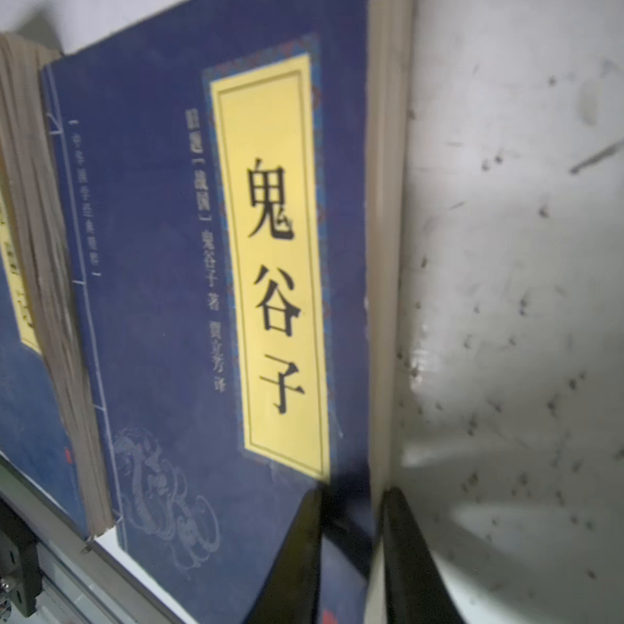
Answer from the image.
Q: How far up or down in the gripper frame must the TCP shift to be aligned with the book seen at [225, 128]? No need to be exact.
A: 9 centimetres up in the wrist view.
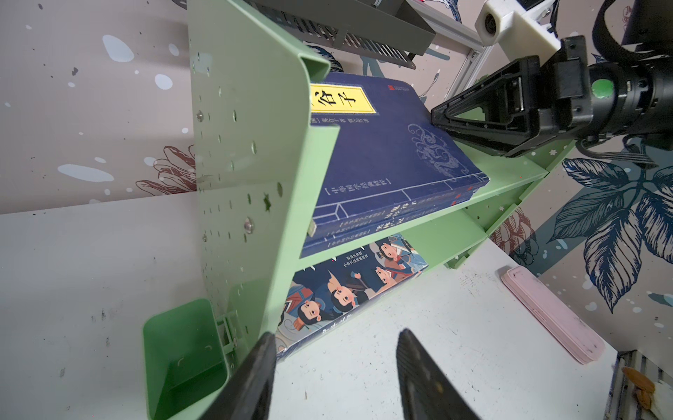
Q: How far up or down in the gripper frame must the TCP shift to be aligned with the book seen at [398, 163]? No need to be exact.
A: 4 centimetres up in the wrist view.
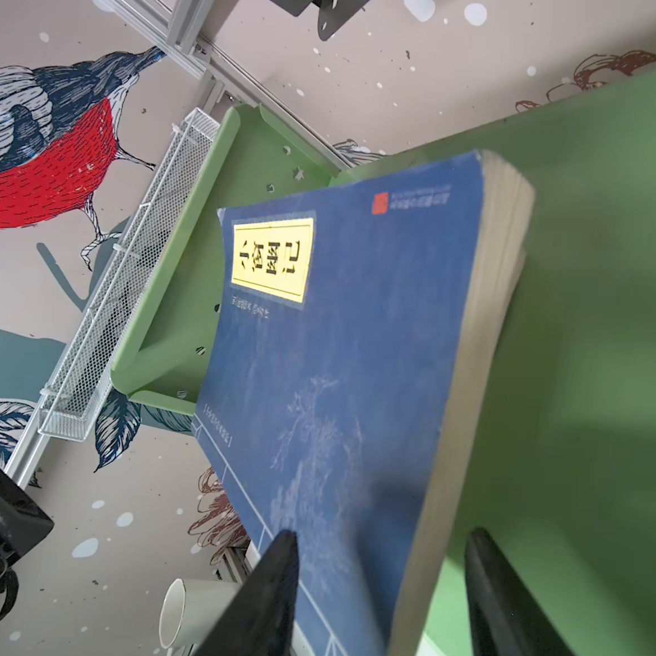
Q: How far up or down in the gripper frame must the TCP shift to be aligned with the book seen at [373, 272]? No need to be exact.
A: 5 centimetres up in the wrist view.
